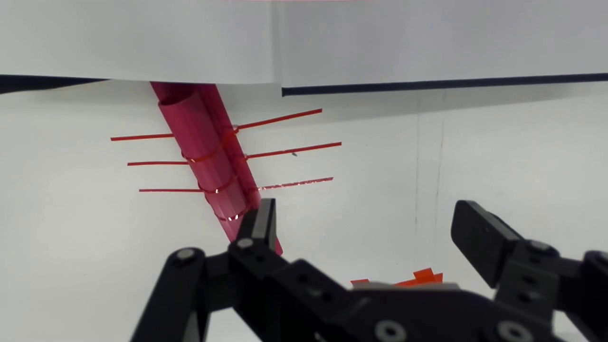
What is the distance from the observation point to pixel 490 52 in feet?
0.559

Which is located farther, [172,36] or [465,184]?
[465,184]

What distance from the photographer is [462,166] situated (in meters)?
0.257

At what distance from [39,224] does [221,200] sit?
0.211 m

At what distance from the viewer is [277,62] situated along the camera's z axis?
166 millimetres

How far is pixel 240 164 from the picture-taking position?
0.262 meters

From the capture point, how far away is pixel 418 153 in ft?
0.826

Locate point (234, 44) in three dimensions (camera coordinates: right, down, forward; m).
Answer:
(-0.032, -0.063, 0.161)

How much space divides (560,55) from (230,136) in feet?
0.691

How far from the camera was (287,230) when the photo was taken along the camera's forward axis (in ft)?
1.019

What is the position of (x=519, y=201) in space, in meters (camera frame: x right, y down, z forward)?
(0.186, 0.026, 0.275)

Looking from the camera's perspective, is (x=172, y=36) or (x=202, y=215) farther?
(x=202, y=215)

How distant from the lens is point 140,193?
29.1 centimetres

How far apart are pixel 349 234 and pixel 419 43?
7.60 inches

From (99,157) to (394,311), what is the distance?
0.273 m

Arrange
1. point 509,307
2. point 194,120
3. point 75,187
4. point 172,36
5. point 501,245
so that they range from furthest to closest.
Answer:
point 75,187 → point 194,120 → point 172,36 → point 501,245 → point 509,307

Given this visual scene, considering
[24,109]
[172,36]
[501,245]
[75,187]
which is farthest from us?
[75,187]

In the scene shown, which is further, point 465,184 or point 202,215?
point 202,215

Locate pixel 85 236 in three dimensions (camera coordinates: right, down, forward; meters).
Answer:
(-0.217, 0.067, 0.331)

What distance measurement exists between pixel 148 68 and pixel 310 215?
18.2cm

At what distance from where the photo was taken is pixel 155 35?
0.159 m

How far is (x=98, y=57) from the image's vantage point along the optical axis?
0.547 ft
